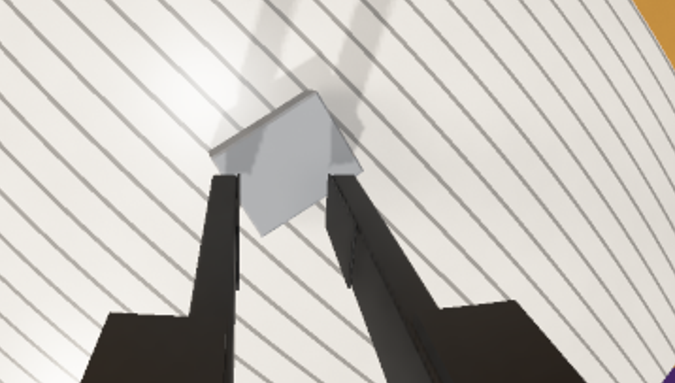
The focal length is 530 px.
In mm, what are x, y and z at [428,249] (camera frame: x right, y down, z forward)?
(36, 23, 206)

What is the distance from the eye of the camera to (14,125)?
0.155 m

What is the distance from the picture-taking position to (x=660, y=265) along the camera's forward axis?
25.0cm

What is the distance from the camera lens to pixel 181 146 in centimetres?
17.3

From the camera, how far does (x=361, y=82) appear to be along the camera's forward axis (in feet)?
0.608

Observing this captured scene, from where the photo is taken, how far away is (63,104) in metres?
0.159

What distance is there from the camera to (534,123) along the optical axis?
0.209 meters

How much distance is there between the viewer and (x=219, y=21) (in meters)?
0.168

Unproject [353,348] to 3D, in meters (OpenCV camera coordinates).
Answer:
(0.008, 0.062, 0.206)

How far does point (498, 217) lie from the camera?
0.212 m

